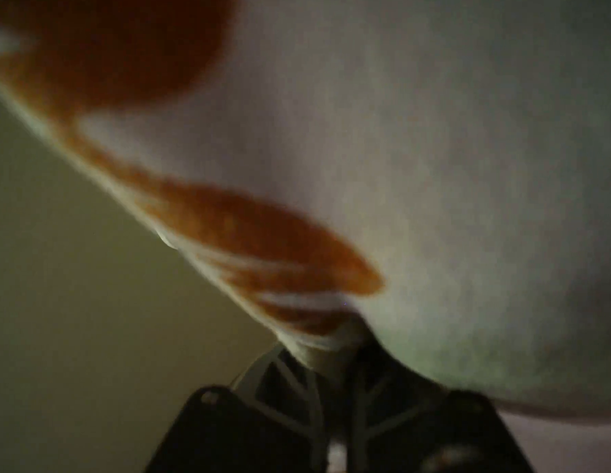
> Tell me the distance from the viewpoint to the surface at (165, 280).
182.4 cm.
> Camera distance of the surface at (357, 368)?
9.0 cm.
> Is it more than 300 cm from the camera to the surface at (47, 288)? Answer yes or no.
No.
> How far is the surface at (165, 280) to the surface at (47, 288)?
57.3 cm.
